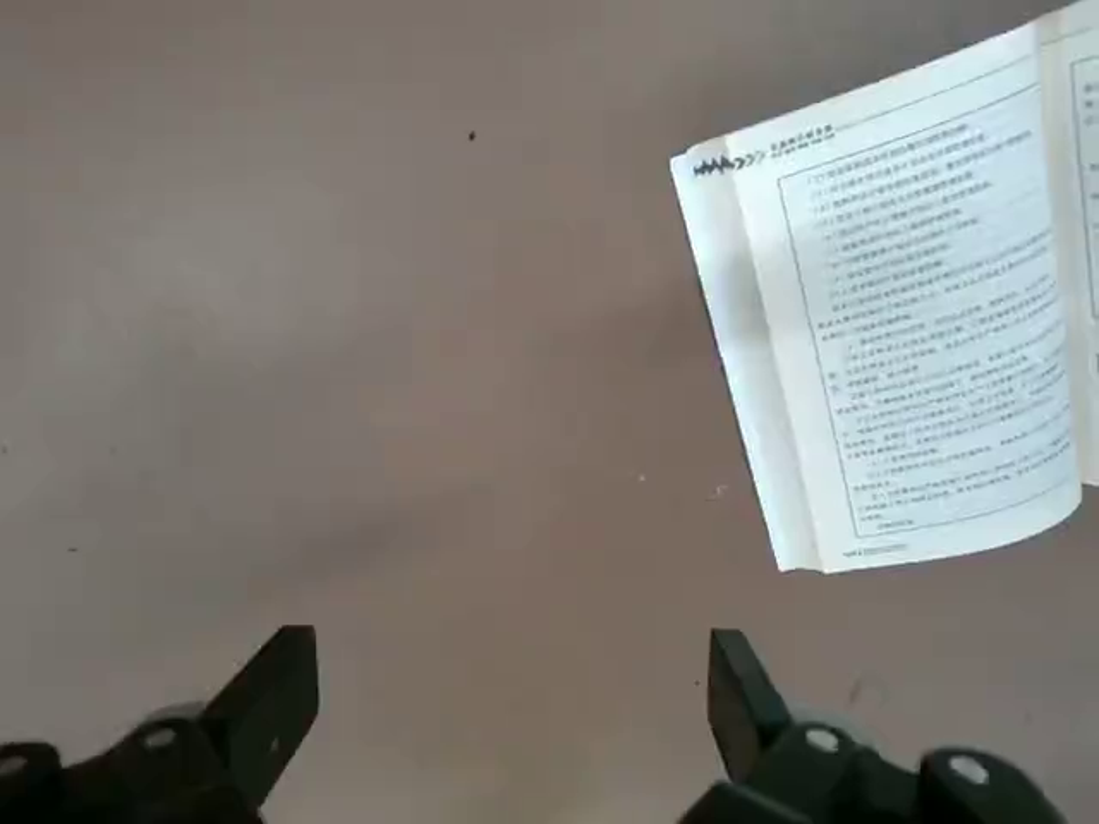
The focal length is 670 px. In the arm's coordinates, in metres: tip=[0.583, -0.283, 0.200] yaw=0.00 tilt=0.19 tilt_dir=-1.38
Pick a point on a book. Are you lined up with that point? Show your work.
Book: pixel (895, 236)
Where the gripper would land: (528, 396)
Error right in the picture ≈ 0.164 m
Error up in the picture ≈ 0.082 m
Picture right, in the arm's axes = (cos(yaw), sin(yaw)) = (cos(0.00), sin(0.00)) = (1.000, 0.000)
Picture up, in the arm's axes = (-sin(yaw), cos(yaw)) = (0.000, 1.000)
Move = error right × picture right + error up × picture up = 0.164 × (1.000, 0.000) + 0.082 × (0.000, 1.000) = (0.164, 0.082) m
Target = tip + move = (0.583, -0.283) + (0.164, 0.082) = (0.747, -0.201) m
Length of the move = √(0.164² + 0.082²) = 0.183 m
Lined up (within 0.02 m)? 0.183 ≥ 0.02, so no
